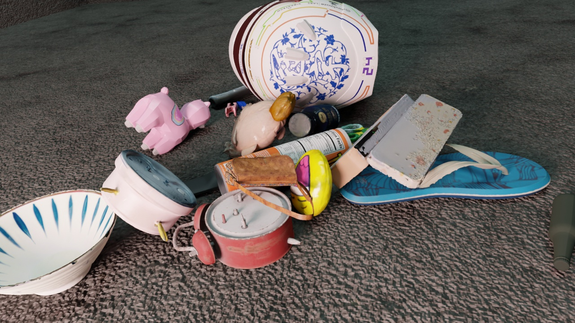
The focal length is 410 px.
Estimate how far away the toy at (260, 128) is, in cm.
71.1
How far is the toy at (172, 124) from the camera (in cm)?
80.0
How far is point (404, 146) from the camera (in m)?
0.56
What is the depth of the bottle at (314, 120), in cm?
72.9
